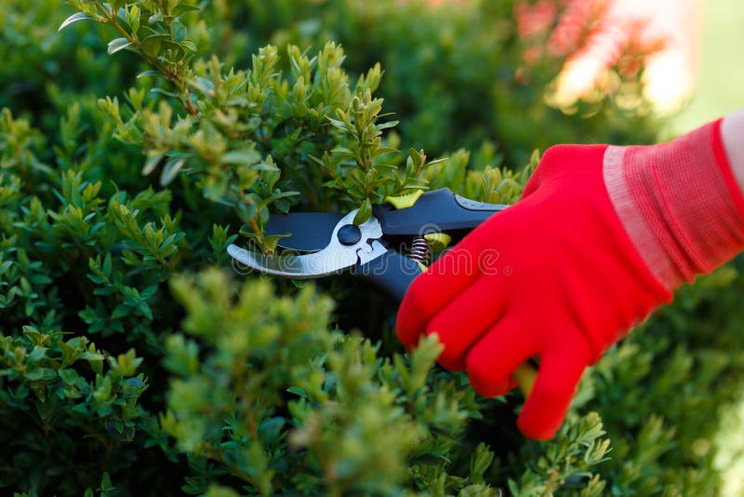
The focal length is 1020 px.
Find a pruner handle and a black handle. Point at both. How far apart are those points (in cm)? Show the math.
Pruner handle: at (398, 284), depth ≈ 47.5 cm
Black handle: at (435, 215), depth ≈ 49.3 cm
Difference in the image plane ≈ 3.8 cm
Depth difference = 49.3 - 47.5 = 1.8 cm
Total distance = sqrt(difference in the image plane^2 + depth difference^2) = sqrt(3.8^2 + 1.8^2) = 4.2 cm
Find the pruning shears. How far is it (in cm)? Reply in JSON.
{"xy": [375, 244], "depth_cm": 48.8}
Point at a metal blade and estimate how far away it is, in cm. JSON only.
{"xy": [314, 260], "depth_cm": 48.1}
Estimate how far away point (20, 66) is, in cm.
64.8
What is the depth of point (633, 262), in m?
0.45
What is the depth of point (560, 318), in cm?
43.8
